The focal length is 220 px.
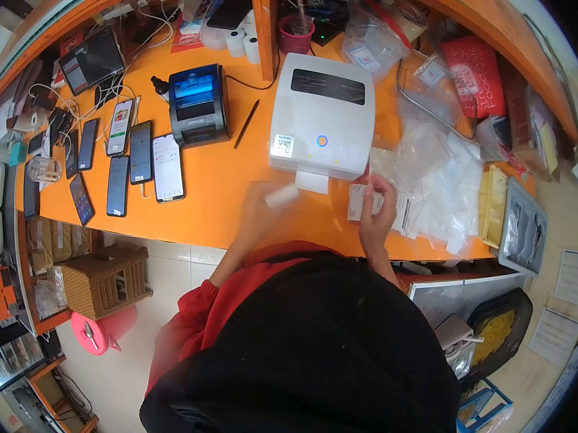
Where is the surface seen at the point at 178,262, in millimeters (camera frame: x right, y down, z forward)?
(-692, 293, 1266)

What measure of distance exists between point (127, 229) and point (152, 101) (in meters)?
0.359

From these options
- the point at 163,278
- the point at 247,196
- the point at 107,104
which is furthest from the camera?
the point at 163,278

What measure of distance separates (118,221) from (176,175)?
0.220m

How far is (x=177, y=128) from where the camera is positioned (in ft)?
1.338

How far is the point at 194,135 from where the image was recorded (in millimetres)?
441

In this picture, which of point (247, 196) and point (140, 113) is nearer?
point (247, 196)

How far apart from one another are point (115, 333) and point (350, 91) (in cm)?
163.9

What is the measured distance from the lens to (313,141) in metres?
0.347

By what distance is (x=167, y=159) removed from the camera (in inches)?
18.49

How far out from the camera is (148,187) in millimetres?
470

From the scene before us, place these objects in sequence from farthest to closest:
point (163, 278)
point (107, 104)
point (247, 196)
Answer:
point (163, 278), point (107, 104), point (247, 196)

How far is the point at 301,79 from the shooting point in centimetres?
32.5

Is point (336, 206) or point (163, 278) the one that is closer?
point (336, 206)

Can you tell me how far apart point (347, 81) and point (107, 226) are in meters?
0.673

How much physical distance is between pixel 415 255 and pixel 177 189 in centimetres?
61.5

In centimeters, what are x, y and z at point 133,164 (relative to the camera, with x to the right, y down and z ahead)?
(-39.5, -13.6, 46.0)

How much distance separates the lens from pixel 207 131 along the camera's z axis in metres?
0.439

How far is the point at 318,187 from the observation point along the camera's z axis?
0.409 meters

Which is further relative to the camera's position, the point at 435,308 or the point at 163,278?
the point at 163,278

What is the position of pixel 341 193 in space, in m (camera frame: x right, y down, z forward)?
(0.124, -0.054, 0.510)

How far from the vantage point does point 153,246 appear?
1225 millimetres

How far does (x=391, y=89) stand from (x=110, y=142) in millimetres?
797
